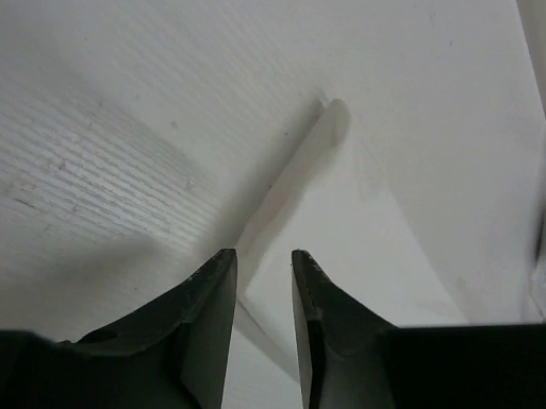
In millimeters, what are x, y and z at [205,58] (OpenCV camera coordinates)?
(-28, -61, 176)

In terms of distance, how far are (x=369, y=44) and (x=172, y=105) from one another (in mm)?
160

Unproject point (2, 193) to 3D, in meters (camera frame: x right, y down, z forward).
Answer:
(-0.081, -0.003, 0.123)

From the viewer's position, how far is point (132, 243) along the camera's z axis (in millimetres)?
155

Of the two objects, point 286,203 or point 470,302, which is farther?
point 470,302

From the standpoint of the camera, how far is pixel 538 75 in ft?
2.061

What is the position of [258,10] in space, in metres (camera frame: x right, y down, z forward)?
(-0.007, -0.092, 0.197)

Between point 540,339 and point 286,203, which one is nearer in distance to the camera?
point 540,339

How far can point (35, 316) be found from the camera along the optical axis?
131 mm

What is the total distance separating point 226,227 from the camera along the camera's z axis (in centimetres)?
18.8

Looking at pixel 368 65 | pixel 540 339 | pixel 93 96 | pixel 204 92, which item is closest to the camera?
pixel 540 339

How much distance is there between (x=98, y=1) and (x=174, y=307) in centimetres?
11.2

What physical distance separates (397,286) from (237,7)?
21.8 centimetres

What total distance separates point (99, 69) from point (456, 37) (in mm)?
344

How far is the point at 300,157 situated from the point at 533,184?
575 mm

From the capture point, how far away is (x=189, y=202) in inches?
6.81

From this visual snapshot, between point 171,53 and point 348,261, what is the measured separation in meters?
0.157

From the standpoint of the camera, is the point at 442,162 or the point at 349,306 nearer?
the point at 349,306

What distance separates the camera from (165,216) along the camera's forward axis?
6.47 inches

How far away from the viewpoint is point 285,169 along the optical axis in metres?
0.214

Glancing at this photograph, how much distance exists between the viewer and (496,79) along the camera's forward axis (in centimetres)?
47.3

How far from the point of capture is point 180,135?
0.168 meters

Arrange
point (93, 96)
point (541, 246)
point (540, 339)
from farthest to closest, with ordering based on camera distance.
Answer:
point (541, 246) > point (93, 96) > point (540, 339)
